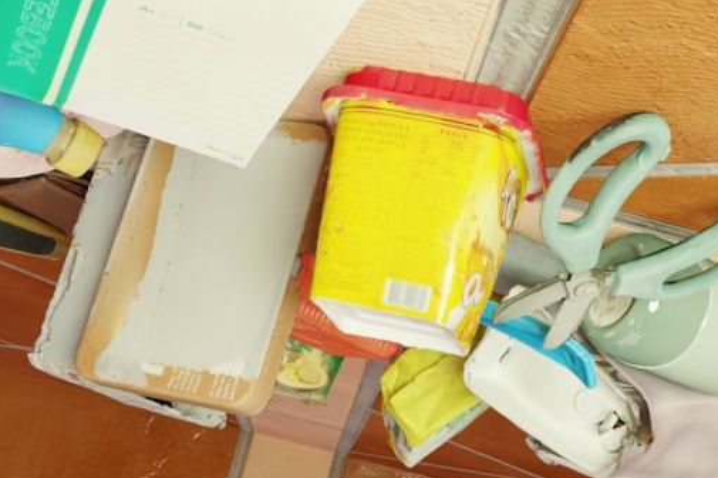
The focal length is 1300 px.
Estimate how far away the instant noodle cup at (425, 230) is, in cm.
68.8
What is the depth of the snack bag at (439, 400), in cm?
107.7
